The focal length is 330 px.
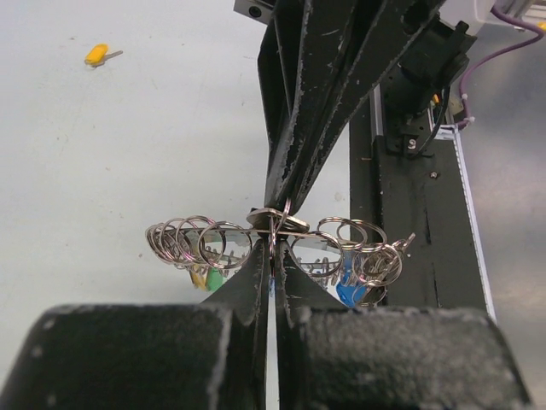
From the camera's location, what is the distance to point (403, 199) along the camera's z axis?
17.44 inches

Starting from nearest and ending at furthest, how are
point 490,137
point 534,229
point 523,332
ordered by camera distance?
point 523,332 → point 534,229 → point 490,137

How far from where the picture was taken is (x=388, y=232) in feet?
1.38

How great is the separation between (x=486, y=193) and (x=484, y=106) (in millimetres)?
171

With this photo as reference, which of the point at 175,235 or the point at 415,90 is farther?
the point at 415,90

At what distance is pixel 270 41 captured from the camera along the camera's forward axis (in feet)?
0.49

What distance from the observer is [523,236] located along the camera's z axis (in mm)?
432

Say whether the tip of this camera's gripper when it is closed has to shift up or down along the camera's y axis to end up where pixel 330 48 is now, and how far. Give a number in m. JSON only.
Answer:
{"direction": "up", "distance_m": 0.069}

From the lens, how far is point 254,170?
0.45m

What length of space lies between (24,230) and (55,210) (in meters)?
0.04

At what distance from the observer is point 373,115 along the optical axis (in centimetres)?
51.3

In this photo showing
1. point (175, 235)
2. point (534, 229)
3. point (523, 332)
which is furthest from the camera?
point (534, 229)

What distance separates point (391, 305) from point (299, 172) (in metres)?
0.30

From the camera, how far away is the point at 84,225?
0.40 meters

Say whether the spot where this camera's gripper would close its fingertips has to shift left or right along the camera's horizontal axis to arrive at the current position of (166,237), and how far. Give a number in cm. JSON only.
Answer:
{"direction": "left", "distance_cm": 5.6}

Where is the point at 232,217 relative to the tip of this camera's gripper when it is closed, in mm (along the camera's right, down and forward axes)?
(-53, -5, 270)

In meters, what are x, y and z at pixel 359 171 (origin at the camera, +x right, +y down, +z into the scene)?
(0.118, -0.051, 0.472)

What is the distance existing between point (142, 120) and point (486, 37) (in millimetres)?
639

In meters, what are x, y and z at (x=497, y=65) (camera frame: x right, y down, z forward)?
(0.395, -0.253, 0.587)

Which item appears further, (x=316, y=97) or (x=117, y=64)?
(x=117, y=64)

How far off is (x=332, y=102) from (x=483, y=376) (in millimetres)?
101

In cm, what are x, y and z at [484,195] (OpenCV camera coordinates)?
(28.8, -1.7, 45.7)

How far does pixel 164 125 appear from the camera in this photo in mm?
482

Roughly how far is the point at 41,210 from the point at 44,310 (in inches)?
4.99

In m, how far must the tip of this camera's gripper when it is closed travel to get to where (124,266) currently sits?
0.29

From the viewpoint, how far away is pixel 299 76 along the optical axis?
0.377 feet

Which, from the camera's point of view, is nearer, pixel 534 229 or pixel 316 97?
pixel 316 97
